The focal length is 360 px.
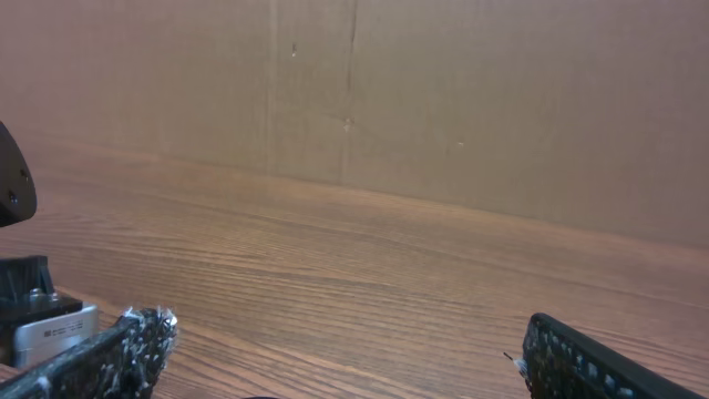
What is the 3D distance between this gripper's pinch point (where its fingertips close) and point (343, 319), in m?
0.274

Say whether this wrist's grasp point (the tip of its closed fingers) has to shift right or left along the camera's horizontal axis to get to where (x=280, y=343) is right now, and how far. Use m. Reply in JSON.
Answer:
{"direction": "left", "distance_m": 0.063}

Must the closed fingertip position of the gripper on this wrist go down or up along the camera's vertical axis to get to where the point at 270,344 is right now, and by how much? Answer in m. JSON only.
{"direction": "down", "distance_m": 0.096}

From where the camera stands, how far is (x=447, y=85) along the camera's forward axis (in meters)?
0.556

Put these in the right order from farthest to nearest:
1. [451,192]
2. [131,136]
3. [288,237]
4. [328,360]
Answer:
1. [131,136]
2. [451,192]
3. [288,237]
4. [328,360]

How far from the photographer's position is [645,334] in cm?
36.9

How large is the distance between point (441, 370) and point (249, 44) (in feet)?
1.844

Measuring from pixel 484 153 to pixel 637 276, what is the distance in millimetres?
261

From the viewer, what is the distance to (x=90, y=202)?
0.531 m

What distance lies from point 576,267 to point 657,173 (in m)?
0.210

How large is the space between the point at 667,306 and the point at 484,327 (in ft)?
0.782

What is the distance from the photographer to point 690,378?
0.323m

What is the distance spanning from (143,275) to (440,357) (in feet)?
1.054

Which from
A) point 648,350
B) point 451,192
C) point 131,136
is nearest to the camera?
point 648,350

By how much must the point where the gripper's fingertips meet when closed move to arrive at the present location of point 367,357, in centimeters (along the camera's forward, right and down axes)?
(22.2, 1.4, 10.6)

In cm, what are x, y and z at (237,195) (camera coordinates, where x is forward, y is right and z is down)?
(58.8, -18.6, -0.3)

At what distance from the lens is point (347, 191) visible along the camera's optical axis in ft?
2.086

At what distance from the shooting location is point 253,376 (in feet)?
0.953

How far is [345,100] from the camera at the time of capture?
60.1 cm

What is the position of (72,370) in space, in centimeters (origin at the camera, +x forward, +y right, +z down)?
(6.3, -4.9, 3.1)

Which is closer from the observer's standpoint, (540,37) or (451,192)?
(540,37)

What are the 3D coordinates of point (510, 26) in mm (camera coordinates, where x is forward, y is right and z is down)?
(507, 225, -243)

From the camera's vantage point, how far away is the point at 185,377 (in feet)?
0.934

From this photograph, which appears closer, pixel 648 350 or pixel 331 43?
pixel 648 350

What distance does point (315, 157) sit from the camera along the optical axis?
652 mm

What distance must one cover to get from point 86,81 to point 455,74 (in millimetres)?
706

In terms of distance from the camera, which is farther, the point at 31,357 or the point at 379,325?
the point at 379,325
